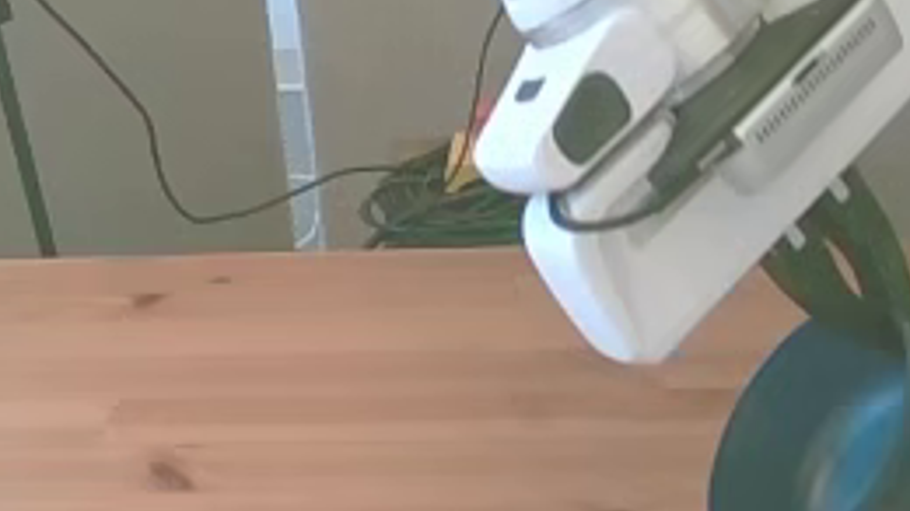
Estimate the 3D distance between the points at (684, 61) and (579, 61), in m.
0.037
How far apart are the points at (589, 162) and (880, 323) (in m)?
0.157
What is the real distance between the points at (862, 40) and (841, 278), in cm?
9.4
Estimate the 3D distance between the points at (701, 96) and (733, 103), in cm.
2.2
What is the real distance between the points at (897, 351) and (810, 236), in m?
0.065
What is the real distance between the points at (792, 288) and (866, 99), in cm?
8.1
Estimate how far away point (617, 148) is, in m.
0.494
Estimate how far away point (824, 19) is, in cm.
53.5
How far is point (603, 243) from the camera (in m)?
0.510
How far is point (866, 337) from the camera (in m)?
0.564
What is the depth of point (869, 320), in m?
0.563
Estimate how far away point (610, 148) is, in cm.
49.3
